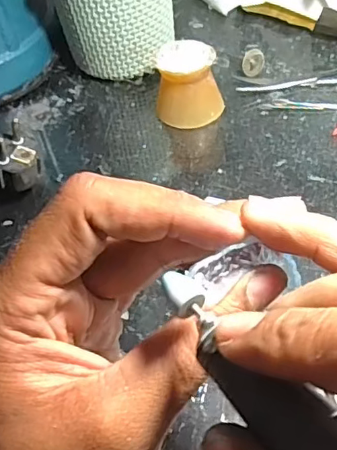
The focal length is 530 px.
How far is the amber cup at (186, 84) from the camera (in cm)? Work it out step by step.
Opposite edges: (190, 39), (190, 130)
Real size ~ 6.8 cm
Size in the image = 130 - 39 = 91 px
Distance from the camera = focal length * real size / size in the image = 530 * 6.8 / 91 = 39.6 cm
